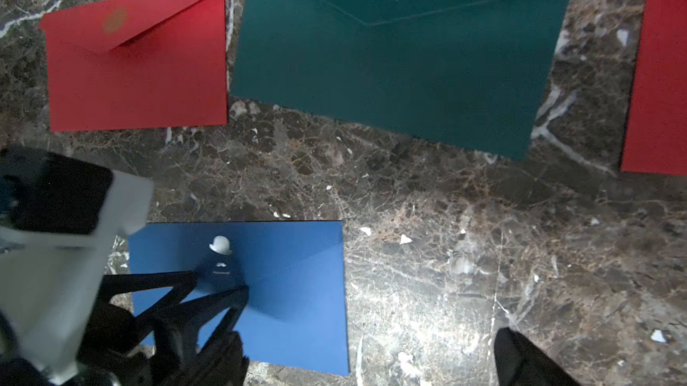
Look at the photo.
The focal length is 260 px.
Operator: After a left-right flip of the image, is the navy paper envelope near (288, 256) to the left or right of the red envelope near (136, 65)?
Robot: left
Operator: In Hebrew reading order, which of the green envelope near (400, 41) or the red envelope near (136, 65) would be read last?
Robot: the red envelope
Operator: Suppose the image is mirrored top-to-bottom; is the navy paper envelope near (288, 256) then positioned lower in it than the green envelope near (400, 41)?
Robot: no
Operator: If the image were rotated 180 degrees, which side of the navy paper envelope near (288, 256) would the green envelope near (400, 41) be on, right or left?
Robot: left
